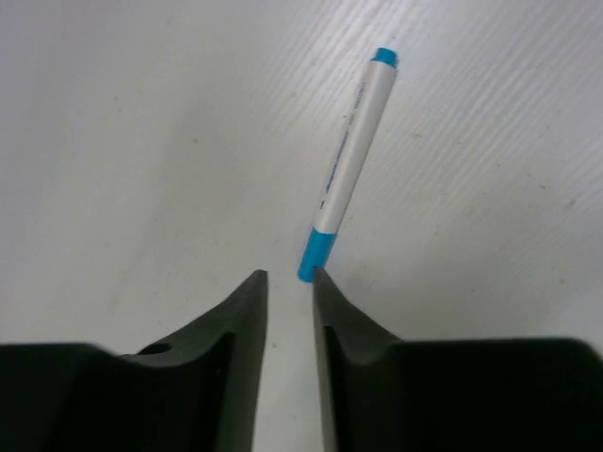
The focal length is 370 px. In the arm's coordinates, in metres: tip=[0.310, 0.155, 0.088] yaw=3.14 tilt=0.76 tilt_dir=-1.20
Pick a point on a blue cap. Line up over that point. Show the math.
Blue cap: pixel (321, 242)
Spot straight below the gripper: (328, 246)
Offset right in the image: about -0.003 m
Offset up in the image: about 0.002 m
Image right, in the arm's axes = (cos(yaw), sin(yaw)) = (cos(3.14), sin(3.14)) = (-1.000, 0.002)
Image up, in the arm's axes = (-sin(yaw), cos(yaw)) = (-0.002, -1.000)
Move = offset right * image right + offset up * image up = -0.003 * (-1.000, 0.002) + 0.002 * (-0.002, -1.000) = (0.003, -0.002) m
Target = tip + move = (0.310, 0.155) + (0.003, -0.002) = (0.313, 0.153) m
Length of the move = sqrt(0.003^2 + (-0.002)^2) = 0.004 m
Lined up before moving (within 0.02 m)? 0.004 < 0.02, so yes
